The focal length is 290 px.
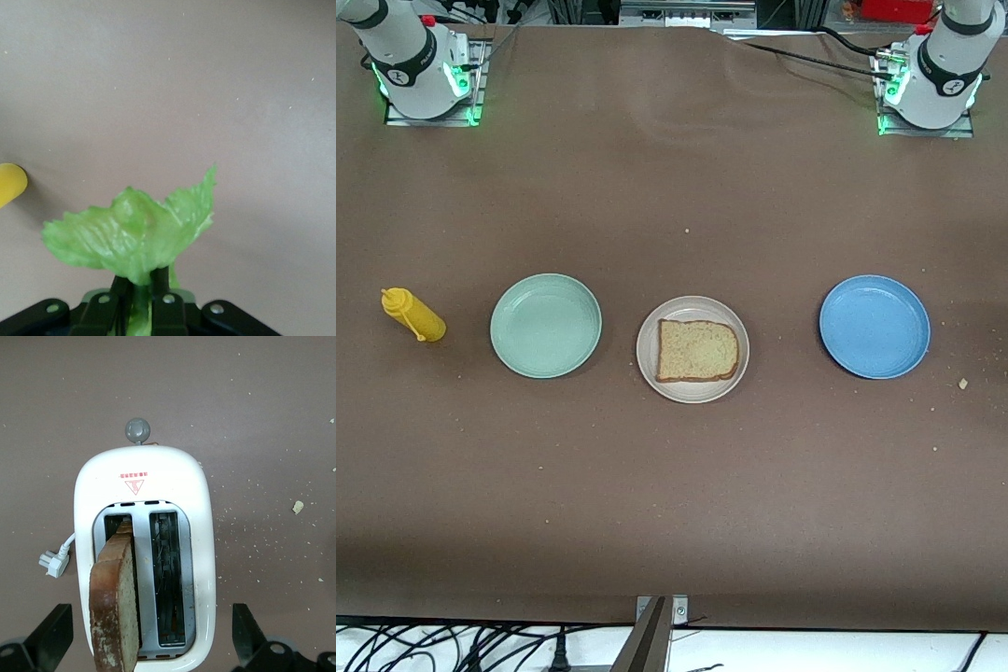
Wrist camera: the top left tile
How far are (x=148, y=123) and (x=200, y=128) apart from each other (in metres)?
0.069

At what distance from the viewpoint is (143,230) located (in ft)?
0.486

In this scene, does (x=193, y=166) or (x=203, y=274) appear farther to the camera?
(x=203, y=274)

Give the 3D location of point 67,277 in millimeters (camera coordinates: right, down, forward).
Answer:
(-148, 162, 418)

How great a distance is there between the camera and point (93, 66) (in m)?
0.369

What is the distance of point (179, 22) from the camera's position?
36.5 centimetres

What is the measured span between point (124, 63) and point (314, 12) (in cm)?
25.2

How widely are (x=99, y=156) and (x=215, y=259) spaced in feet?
0.738

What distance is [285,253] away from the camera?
42.7 centimetres

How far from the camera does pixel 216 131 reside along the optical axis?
1.282ft

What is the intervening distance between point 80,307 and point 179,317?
1.72 inches

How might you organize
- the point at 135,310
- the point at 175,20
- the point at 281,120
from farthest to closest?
1. the point at 281,120
2. the point at 175,20
3. the point at 135,310

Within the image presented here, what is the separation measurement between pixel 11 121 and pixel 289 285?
1.523 feet

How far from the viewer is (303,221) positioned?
419 millimetres

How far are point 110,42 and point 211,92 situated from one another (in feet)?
0.474

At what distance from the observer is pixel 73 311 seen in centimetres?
11.5

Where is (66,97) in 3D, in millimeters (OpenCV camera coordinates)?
(-133, -92, 374)

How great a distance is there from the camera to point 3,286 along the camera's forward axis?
1.366 ft

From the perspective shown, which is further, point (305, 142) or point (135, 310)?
point (305, 142)

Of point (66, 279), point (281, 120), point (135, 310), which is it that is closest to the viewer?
point (135, 310)

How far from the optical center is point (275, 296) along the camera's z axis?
43.9 cm

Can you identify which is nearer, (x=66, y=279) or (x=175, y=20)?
(x=175, y=20)

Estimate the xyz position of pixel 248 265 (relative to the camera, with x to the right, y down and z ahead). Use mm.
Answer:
(120, 146, 428)
